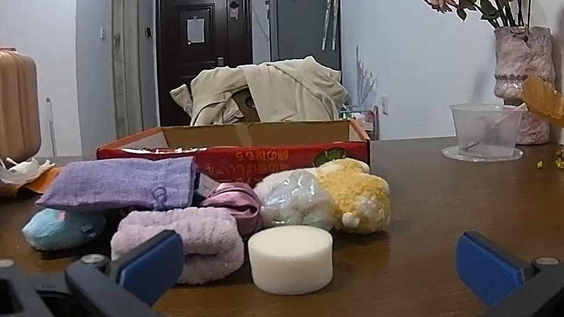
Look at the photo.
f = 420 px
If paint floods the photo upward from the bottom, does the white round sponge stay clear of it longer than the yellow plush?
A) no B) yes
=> A) no
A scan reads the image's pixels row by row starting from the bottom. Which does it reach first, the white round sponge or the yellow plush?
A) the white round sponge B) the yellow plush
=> A) the white round sponge
